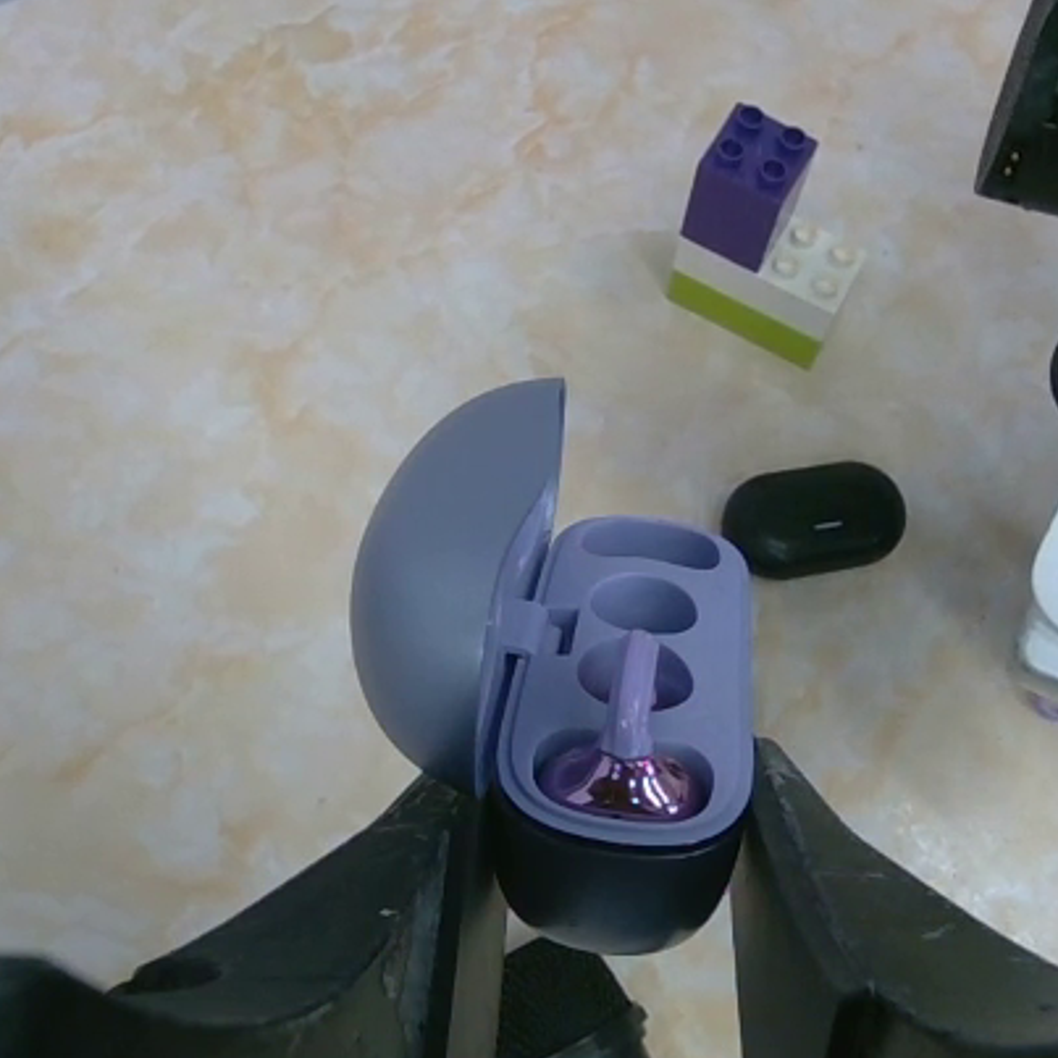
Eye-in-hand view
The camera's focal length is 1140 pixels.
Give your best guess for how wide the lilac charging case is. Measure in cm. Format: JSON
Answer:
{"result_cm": 5.9}
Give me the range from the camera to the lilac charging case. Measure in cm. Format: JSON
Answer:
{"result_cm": 12.3}
